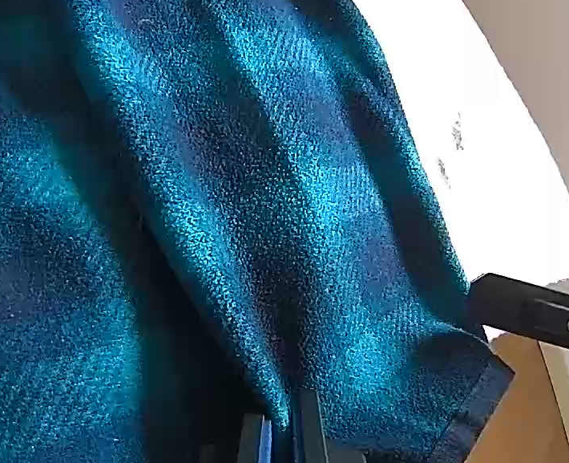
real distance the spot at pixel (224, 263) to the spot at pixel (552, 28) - 97.0 centimetres
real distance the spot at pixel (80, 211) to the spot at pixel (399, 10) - 33.9 centimetres
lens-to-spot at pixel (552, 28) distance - 82.1 centimetres
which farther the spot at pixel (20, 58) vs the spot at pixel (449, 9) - the spot at pixel (449, 9)
